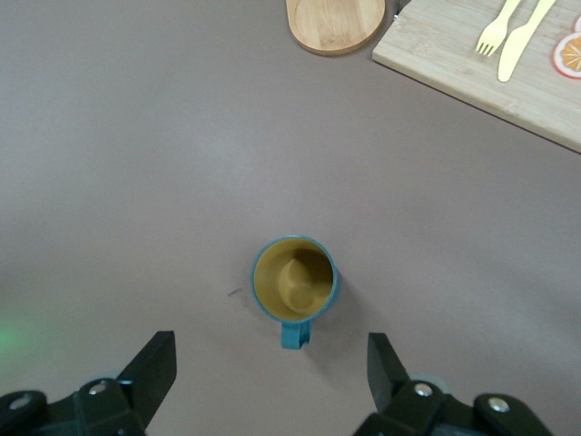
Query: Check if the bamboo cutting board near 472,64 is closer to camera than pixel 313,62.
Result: yes
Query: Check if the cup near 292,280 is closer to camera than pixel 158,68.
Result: yes
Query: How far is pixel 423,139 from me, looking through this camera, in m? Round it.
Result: about 0.44 m
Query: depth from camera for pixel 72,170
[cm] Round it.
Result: about 54 cm
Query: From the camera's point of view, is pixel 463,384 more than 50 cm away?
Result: no
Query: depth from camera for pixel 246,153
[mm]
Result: about 483 mm
